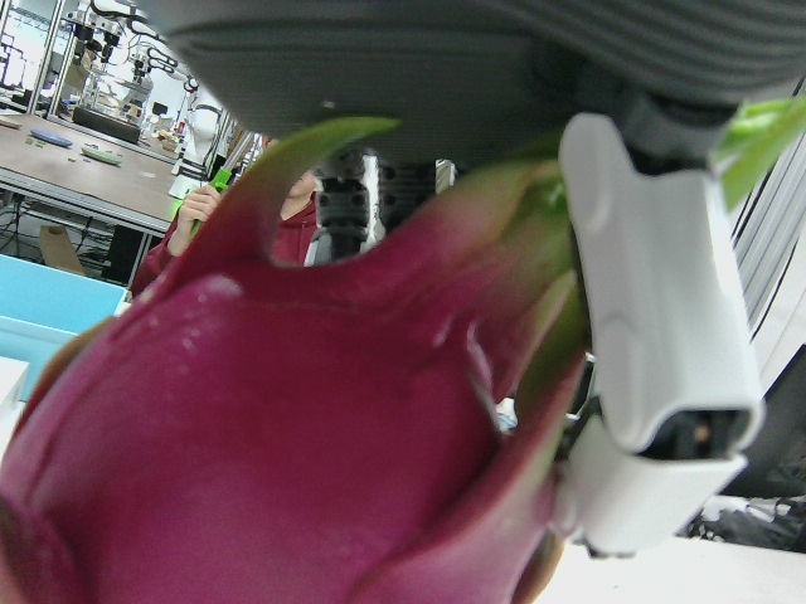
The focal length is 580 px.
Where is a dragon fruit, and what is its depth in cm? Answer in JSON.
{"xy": [275, 434], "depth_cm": 8.8}
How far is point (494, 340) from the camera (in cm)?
10.2
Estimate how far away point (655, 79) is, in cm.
7.0
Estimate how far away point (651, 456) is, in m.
0.08
